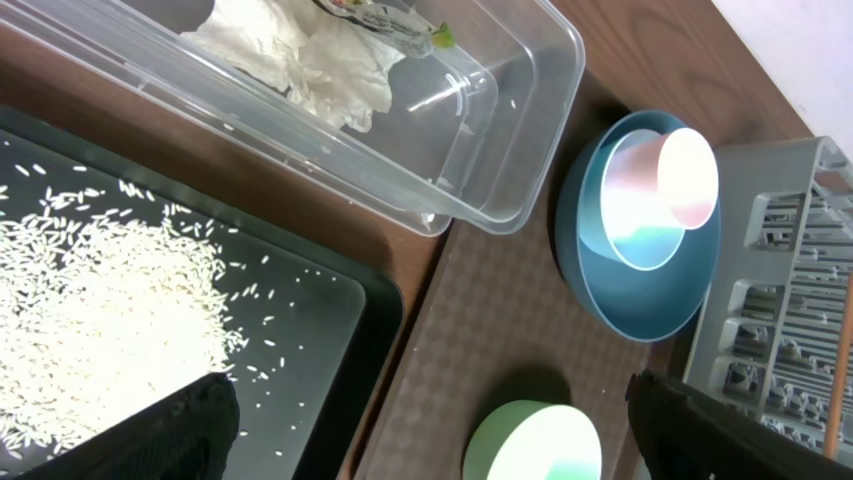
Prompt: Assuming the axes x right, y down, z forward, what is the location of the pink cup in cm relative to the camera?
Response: [16.8, -4.3, 31.1]

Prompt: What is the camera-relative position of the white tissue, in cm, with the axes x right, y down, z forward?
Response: [-7.1, -10.6, 23.7]

